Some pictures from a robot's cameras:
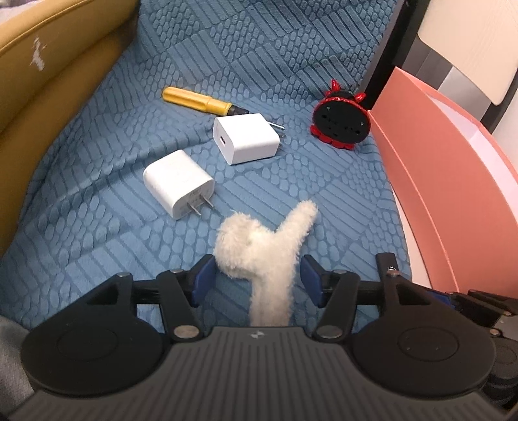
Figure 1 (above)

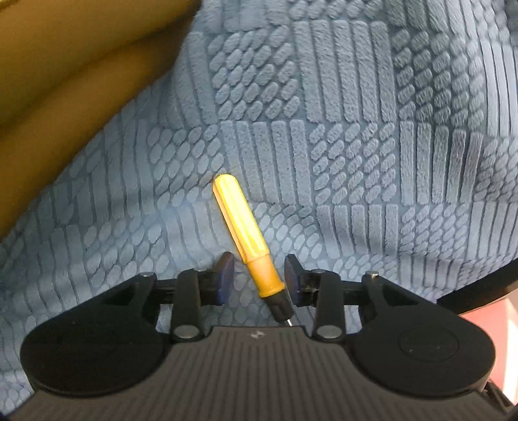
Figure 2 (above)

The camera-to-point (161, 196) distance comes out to 17.6 centimeters.
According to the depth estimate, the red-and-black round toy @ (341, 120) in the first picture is 28.3 centimeters from the camera.
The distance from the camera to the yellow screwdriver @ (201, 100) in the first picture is 28.5 centimeters.
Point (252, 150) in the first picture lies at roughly 24.4 centimeters from the camera.
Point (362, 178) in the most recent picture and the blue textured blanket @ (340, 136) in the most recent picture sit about 3.5 centimeters from each other.
